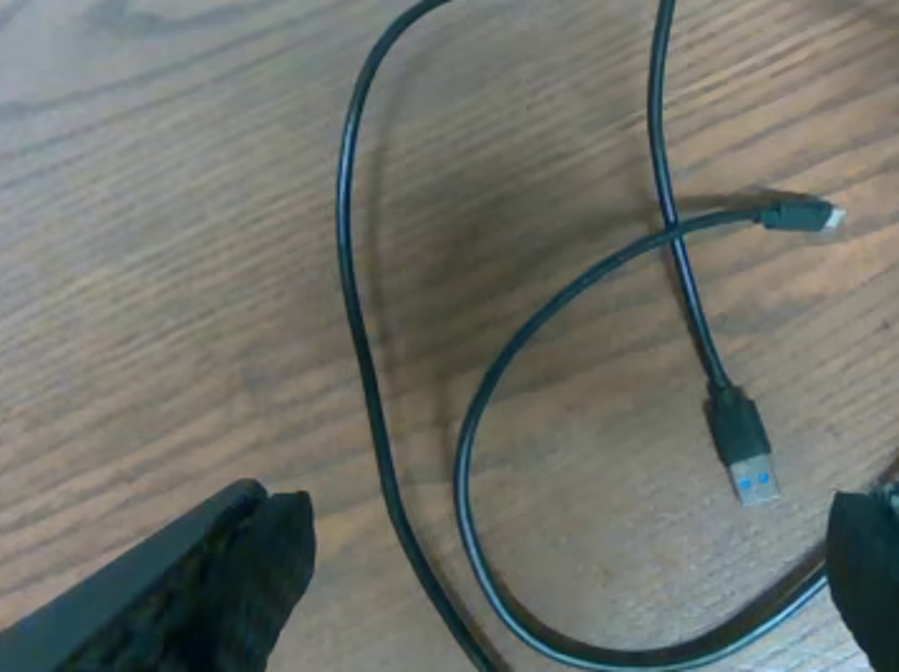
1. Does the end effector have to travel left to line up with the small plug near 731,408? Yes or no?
no
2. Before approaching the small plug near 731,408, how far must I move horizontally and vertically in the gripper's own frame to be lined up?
To line the gripper up with the small plug near 731,408 in its own frame, it should move 0.050 metres right and 0.086 metres down.
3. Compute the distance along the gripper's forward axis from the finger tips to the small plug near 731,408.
The small plug near 731,408 lies ahead of the gripper tips, along the gripper axis, by 0.135 metres.
